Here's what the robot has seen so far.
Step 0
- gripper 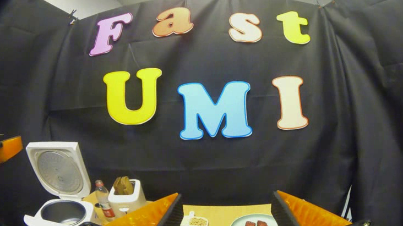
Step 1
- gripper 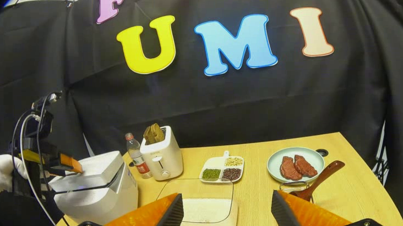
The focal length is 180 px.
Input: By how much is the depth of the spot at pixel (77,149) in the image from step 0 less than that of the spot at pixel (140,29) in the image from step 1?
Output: 33.5 cm.
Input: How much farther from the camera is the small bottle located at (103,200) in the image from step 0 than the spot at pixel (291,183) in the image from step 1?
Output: 7.2 cm.
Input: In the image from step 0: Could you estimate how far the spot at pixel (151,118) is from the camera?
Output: 84.0 cm.
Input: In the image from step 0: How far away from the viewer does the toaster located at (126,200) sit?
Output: 49.5 cm.
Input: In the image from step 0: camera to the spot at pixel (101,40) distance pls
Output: 88.8 cm.
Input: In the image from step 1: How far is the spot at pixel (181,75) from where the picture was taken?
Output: 82.4 cm.
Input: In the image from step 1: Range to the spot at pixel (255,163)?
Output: 60.3 cm.
